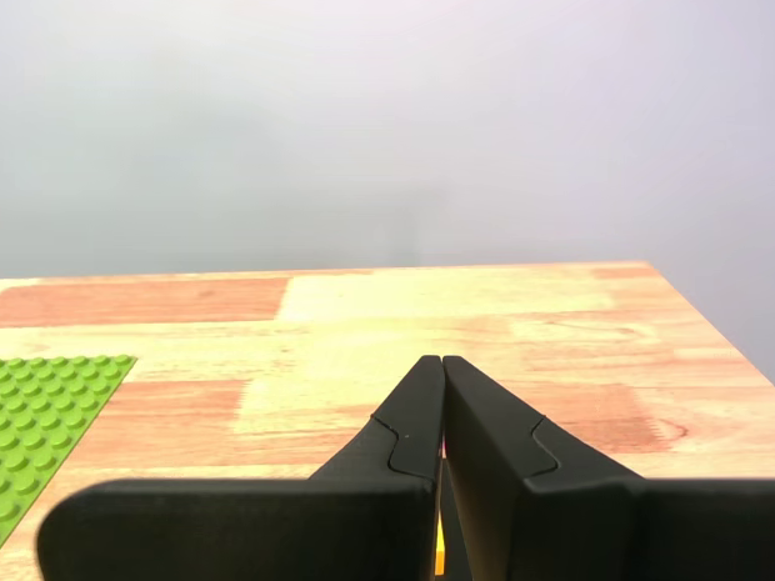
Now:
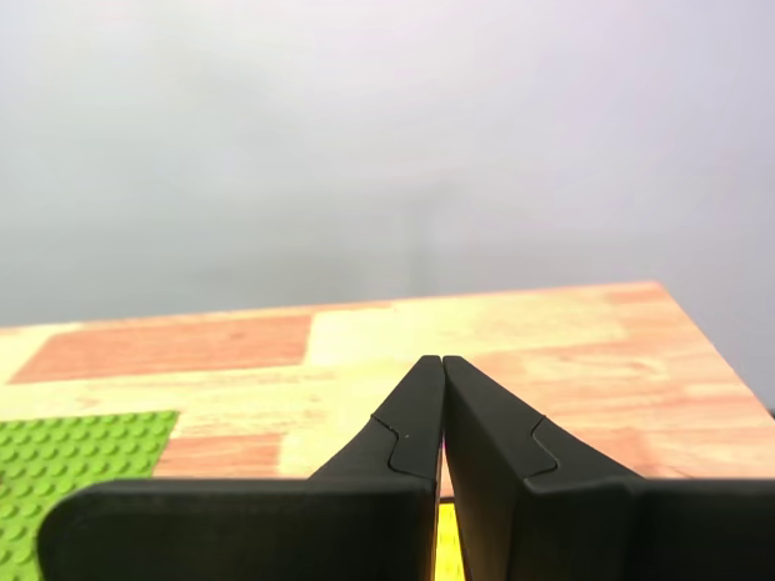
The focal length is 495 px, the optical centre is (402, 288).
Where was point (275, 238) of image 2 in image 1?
[258, 233]
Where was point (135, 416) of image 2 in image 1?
[87, 360]
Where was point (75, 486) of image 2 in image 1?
[10, 425]
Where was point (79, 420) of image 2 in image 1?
[24, 362]
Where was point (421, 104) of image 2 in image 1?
[413, 103]
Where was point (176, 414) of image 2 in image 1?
[133, 359]
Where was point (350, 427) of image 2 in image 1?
[321, 376]
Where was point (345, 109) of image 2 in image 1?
[336, 104]
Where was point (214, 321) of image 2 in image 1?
[184, 281]
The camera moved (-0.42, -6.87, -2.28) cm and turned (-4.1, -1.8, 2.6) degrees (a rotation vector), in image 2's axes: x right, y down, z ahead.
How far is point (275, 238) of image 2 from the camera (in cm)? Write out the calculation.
Same point in image 1: (258, 233)
Lens distortion: small
Without the rotation = (258, 233) rotated by (4.1, 1.8, -2.6) degrees = (270, 204)
Shift in y = 204 − 238 = -34 px
Pixels from centre = 204 − 288 = -84 px
Depth = (focal length × move down − pixels from centre × move ahead) / shift = (495 × (-6.87) − (-84) × (-2.28)) / (-34) = (-3400.65 − 191.52) / (-34) = -3592.17 / (-34) = 105.7 cm
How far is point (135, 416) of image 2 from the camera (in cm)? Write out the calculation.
Same point in image 1: (87, 360)
Lens distortion: small
Without the rotation = (87, 360) rotated by (4.1, 1.8, -2.6) degrees = (114, 337)
Shift in y = 337 − 416 = -79 px
Pixels from centre = 337 − 288 = 49 px
Depth = (focal length × move down − pixels from centre × move ahead) / shift = (495 × (-6.87) − 49 × (-2.28)) / (-79) = (-3400.65 − (-111.72)) / (-79) = -3288.93 / (-79) = 41.6 cm
